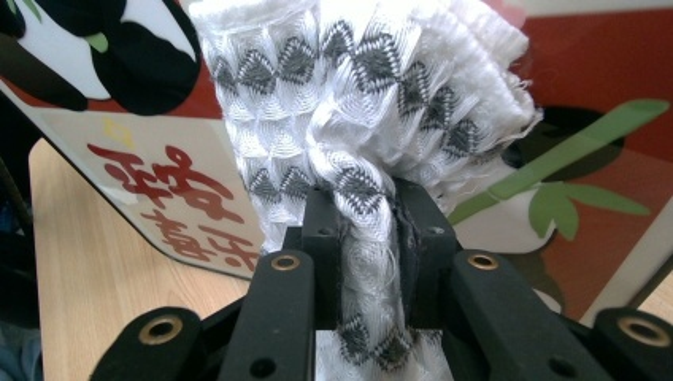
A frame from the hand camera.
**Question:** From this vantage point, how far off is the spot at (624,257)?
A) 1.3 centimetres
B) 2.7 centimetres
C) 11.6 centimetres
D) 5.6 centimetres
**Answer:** C)

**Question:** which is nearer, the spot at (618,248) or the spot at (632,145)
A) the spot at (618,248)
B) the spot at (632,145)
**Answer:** B)

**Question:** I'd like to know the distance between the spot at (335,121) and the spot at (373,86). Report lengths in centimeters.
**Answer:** 1.2 centimetres

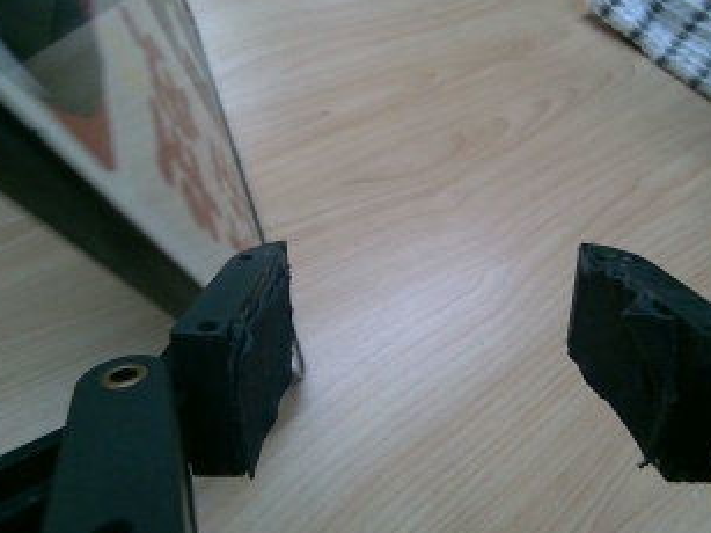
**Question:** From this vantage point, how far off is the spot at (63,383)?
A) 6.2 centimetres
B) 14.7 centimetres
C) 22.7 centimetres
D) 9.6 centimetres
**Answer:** C)

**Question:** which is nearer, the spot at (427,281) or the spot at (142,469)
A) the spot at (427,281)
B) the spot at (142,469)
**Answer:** B)

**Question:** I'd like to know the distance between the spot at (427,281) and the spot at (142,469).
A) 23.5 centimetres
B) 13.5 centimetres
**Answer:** A)

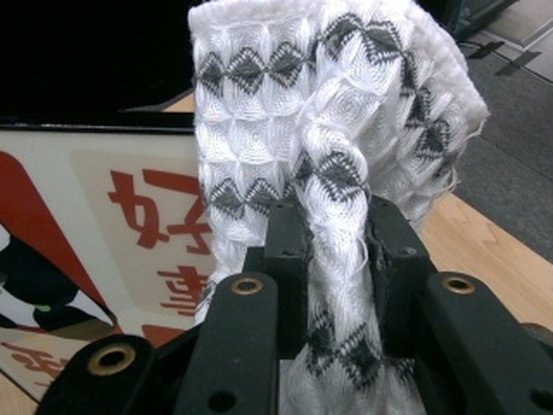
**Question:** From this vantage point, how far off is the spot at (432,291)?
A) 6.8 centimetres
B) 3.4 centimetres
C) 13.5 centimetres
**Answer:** A)

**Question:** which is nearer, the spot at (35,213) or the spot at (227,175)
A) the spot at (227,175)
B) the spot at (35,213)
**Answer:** A)

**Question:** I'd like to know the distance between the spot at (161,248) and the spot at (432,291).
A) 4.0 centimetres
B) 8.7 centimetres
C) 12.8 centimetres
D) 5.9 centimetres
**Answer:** C)

